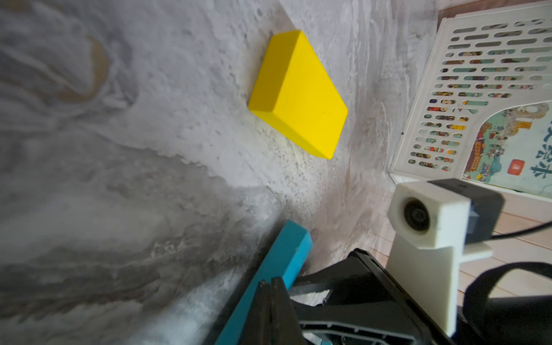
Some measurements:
Before approaching the yellow block at column 296, row 99, the arm must first move 1 cm right and 8 cm up.
The fingertips would draw level with the yellow block at column 296, row 99 after a forward move of 2 cm.
The z-distance from the camera to the light blue block at column 286, row 256 is 11 cm.
